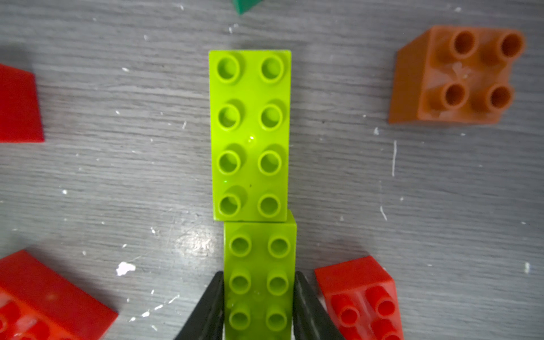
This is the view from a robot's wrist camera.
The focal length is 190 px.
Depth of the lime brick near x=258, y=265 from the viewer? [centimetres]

roughly 7.9cm

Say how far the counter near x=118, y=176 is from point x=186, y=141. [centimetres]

roughly 4.0cm

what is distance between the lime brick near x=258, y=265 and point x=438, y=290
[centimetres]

roughly 10.2cm

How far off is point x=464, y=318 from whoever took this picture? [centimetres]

roughly 10.4cm

